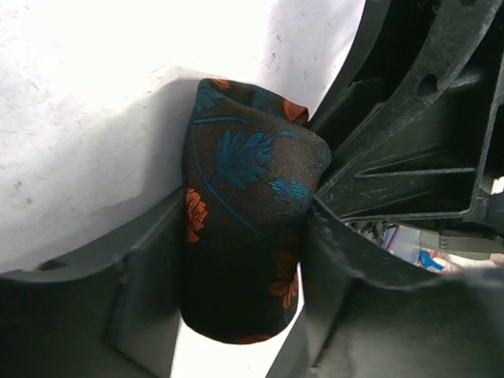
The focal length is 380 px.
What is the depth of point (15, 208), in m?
0.097
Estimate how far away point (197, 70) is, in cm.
14.7
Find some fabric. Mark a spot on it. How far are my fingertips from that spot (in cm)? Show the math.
Where the fingertips would meet: pixel (244, 195), depth ≈ 14.9 cm
Fabric: pixel (253, 166), depth ≈ 11.7 cm
Forward = object depth − fingertip depth = 11.7 − 14.9 = -3.2 cm
Right of the fingertips ≈ 0.4 cm
Down from the fingertips ≈ -1.3 cm
Total distance = √(forward² + right² + down²) = √((-3.2)² + 0.4² + (-1.3)²) = 3.5 cm
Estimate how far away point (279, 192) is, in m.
0.117
